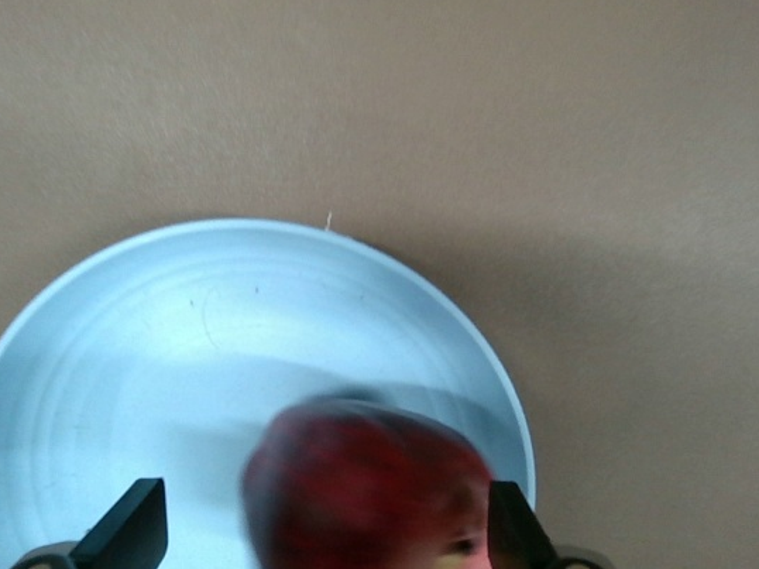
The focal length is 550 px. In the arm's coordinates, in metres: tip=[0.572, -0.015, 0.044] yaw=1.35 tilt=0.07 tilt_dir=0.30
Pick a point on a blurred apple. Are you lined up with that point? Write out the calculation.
Blurred apple: pixel (370, 518)
Going straight down, the gripper lands at: (327, 512)
Gap right in the image: about 0.013 m
Gap up in the image: about 0.007 m
Image right, in the arm's axes = (cos(yaw), sin(yaw)) = (cos(1.35), sin(1.35)) = (0.219, 0.976)
Image up, in the arm's axes = (-sin(yaw), cos(yaw)) = (-0.976, 0.219)
Move = gap right * image right + gap up * image up = 0.013 * (0.219, 0.976) + 0.007 * (-0.976, 0.219) = (-0.004, 0.014) m
New position = tip + move = (0.572, -0.015) + (-0.004, 0.014) = (0.568, -0.001) m
Length of the move = sqrt((-0.004)^2 + 0.014^2) = 0.015 m
Lined up (within 0.02 m)? 0.015 < 0.02, so yes
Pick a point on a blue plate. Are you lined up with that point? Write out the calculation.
Blue plate: pixel (116, 370)
Going straight down, the gripper lands at: (327, 512)
Gap right in the image: about -0.074 m
Gap up in the image: about 0.036 m
Image right, in the arm's axes = (cos(yaw), sin(yaw)) = (cos(1.35), sin(1.35)) = (0.219, 0.976)
Image up, in the arm's axes = (-sin(yaw), cos(yaw)) = (-0.976, 0.219)
Move = gap right * image right + gap up * image up = -0.074 * (0.219, 0.976) + 0.036 * (-0.976, 0.219) = (-0.051, -0.064) m
New position = tip + move = (0.572, -0.015) + (-0.051, -0.064) = (0.521, -0.079) m
Length of the move = sqrt((-0.051)^2 + (-0.064)^2) = 0.082 m
Lined up (within 0.02 m)? 0.082 >= 0.02, so no
